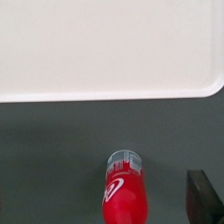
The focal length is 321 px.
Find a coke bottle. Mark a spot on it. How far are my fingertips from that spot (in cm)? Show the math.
Where the fingertips would meet: pixel (89, 175), depth ≈ 15.5 cm
Coke bottle: pixel (125, 202), depth ≈ 34.2 cm
Forward = object depth - fingertip depth = 34.2 - 15.5 = 18.7 cm
Right of the fingertips ≈ 2.6 cm
Down from the fingertips ≈ 9.4 cm
Straight-line distance = √(forward² + right² + down²) = √(18.7² + 2.6² + 9.4²) = 21.1 cm
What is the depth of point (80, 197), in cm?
47.4
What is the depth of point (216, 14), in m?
0.427
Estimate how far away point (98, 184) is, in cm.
47.0
